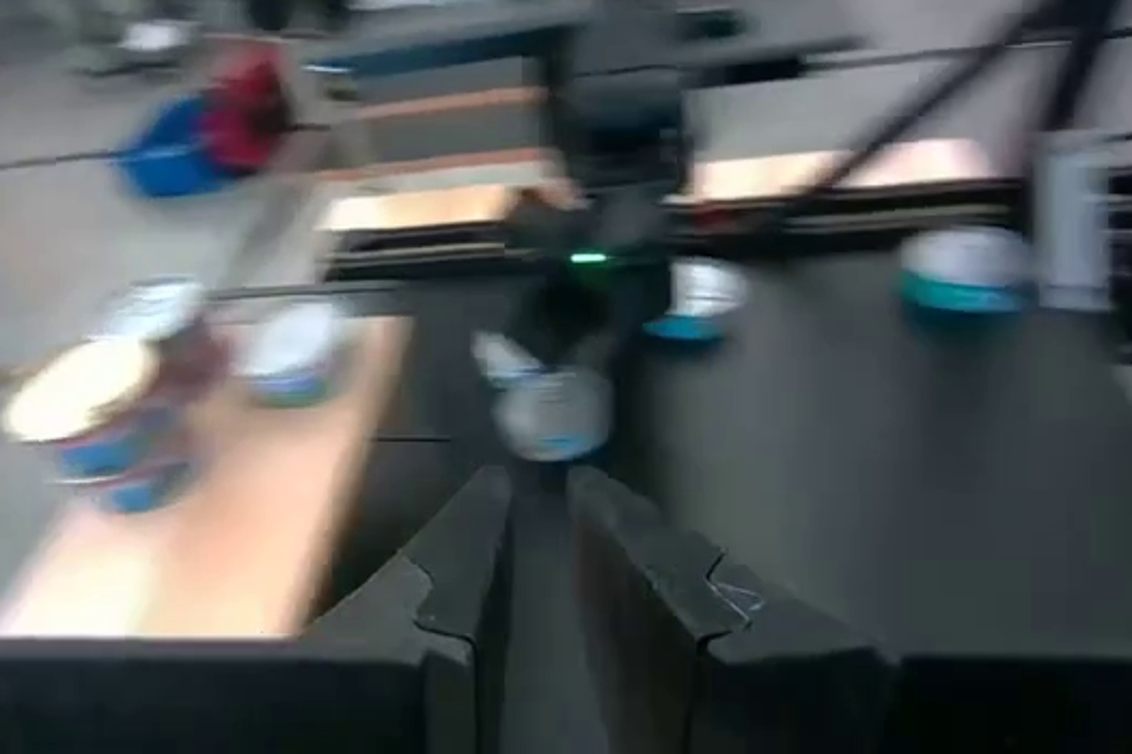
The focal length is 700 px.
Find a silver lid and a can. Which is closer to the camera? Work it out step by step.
Silver lid: pixel (156, 309), depth ≈ 51.0 cm
Can: pixel (89, 410), depth ≈ 41.1 cm
Comparison: 41.1 < 51.0
Closer: can
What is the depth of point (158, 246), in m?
2.74
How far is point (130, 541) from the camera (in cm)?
44.1
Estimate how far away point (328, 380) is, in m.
0.48
